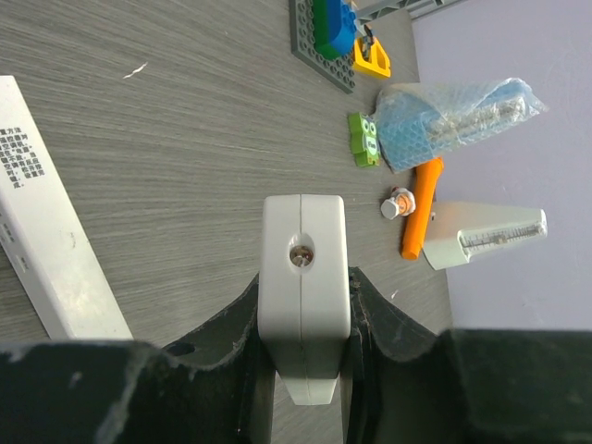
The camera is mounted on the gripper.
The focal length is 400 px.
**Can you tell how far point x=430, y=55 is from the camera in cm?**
86.2 cm

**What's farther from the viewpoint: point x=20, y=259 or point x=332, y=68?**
Point x=332, y=68

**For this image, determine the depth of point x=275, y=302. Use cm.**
9.1 cm

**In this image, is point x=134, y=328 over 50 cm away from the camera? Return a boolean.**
False

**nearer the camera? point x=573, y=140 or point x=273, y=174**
Point x=273, y=174

